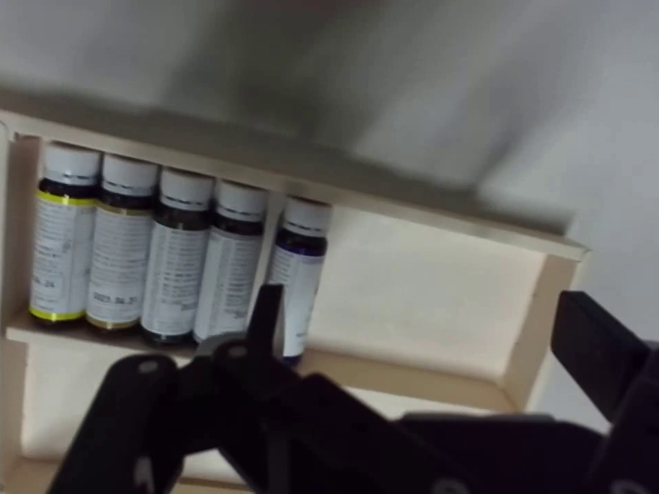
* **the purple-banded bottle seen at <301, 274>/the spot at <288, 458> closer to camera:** spot at <288, 458>
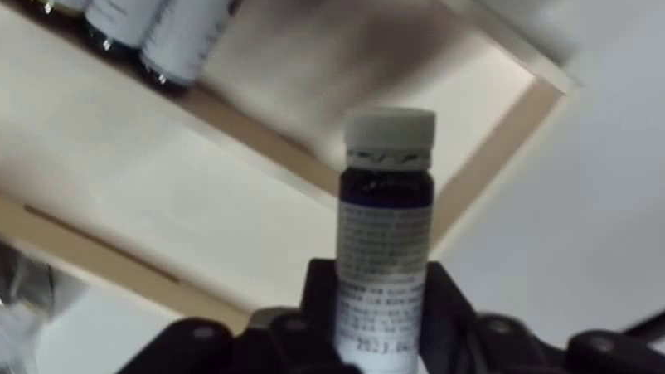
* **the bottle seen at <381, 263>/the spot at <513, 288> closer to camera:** bottle seen at <381, 263>
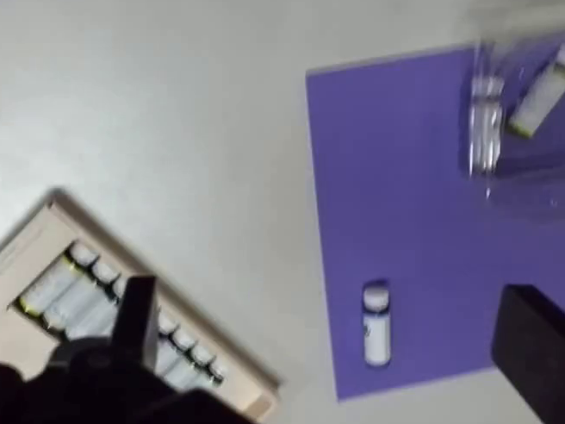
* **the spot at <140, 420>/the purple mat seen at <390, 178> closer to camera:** spot at <140, 420>
